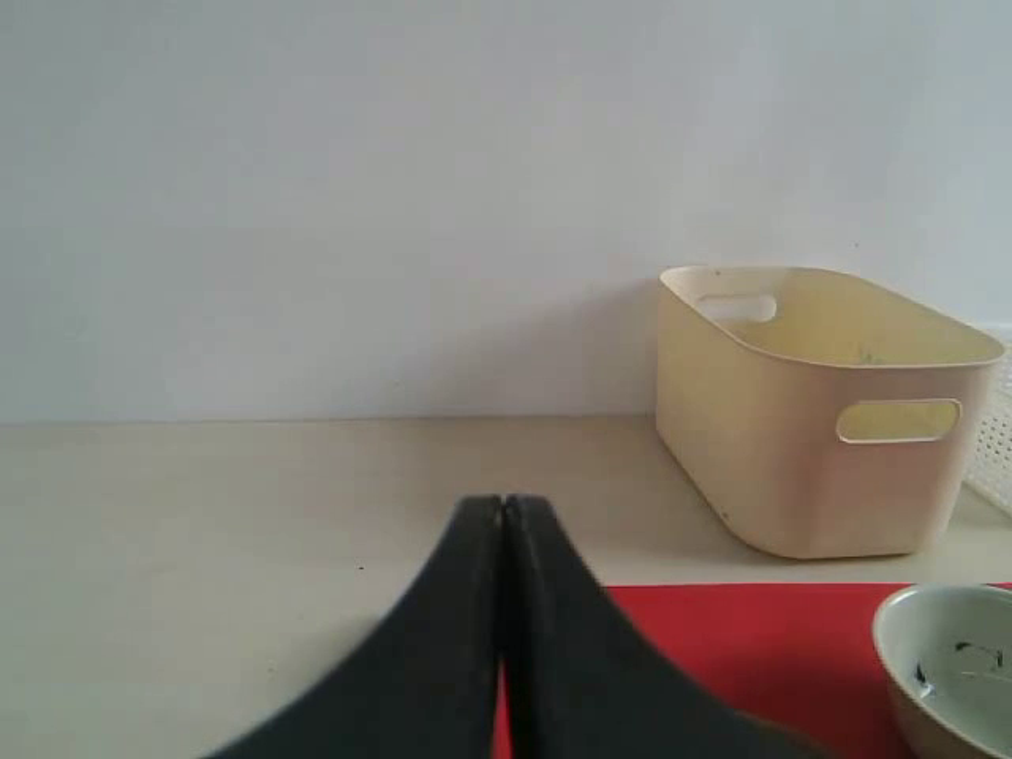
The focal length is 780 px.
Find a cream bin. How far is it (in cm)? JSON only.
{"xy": [808, 429], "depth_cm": 46.7}
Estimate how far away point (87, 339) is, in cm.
64.6
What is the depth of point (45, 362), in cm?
65.1
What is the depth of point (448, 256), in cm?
64.3
